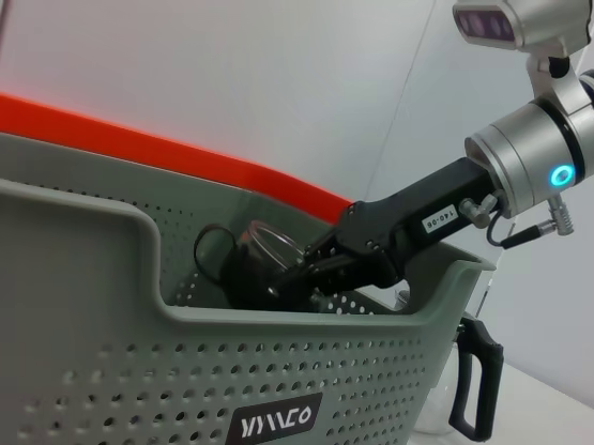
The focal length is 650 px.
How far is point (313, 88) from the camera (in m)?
0.613
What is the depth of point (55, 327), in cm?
21.9
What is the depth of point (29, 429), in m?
0.228
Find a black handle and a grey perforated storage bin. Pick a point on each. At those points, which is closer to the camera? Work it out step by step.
Black handle: at (474, 341), depth: about 59.9 cm
Grey perforated storage bin: at (126, 379), depth: about 24.6 cm
Compare the depths: 24.6 < 59.9
Answer: grey perforated storage bin
